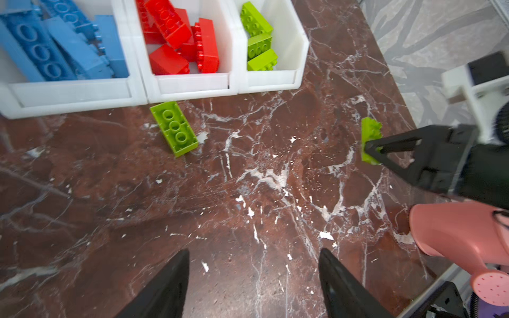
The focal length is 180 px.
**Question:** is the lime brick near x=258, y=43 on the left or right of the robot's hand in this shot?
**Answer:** right

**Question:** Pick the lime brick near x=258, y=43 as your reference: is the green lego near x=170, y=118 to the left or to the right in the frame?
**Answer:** left

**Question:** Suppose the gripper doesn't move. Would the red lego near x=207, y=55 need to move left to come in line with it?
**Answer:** no

